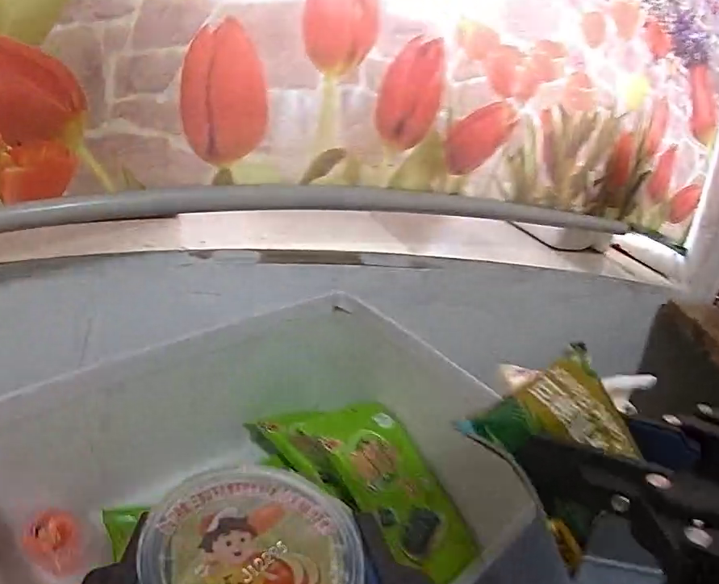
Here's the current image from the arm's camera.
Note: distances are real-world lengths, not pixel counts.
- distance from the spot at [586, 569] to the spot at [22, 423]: 41 cm.
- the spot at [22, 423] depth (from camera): 21 cm.
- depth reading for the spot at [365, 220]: 50 cm.
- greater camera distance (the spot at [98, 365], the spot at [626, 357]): The spot at [626, 357].
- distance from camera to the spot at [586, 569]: 32 cm.
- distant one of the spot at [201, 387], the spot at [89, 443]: The spot at [201, 387].
